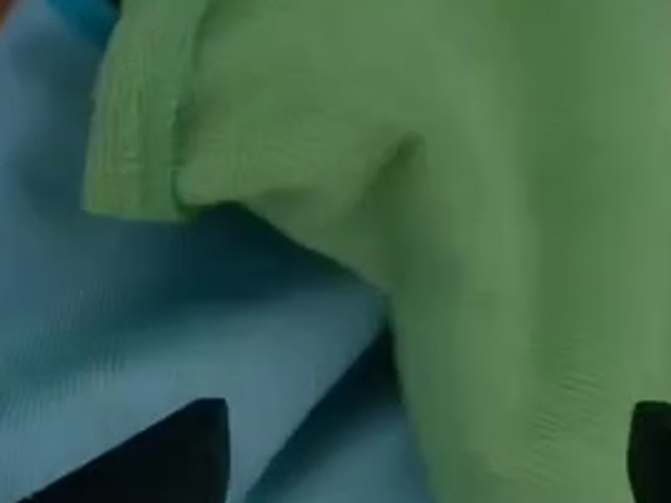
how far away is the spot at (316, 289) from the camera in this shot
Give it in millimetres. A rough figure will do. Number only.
168
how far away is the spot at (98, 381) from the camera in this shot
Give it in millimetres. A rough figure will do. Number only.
149
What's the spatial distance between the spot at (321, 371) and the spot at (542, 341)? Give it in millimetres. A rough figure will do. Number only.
48
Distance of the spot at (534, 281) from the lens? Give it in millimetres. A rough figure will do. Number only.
146
